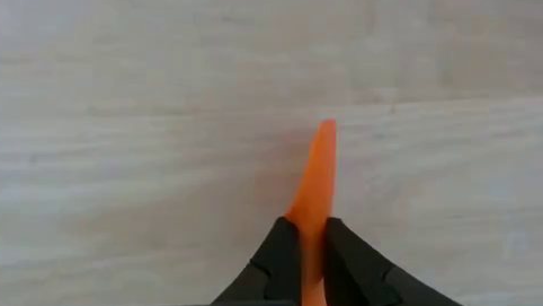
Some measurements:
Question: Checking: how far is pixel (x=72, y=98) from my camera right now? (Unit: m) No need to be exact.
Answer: 0.12 meters from the camera.

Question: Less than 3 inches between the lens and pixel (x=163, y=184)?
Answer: Nope.

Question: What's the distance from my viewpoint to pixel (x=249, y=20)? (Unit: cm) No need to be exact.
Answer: 13 centimeters from the camera.

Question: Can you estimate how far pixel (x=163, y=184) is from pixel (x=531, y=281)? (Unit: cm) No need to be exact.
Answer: About 15 centimeters.

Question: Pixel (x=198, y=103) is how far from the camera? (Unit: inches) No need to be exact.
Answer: That's 5 inches.

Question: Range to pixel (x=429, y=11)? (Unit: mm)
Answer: Close to 134 millimeters.

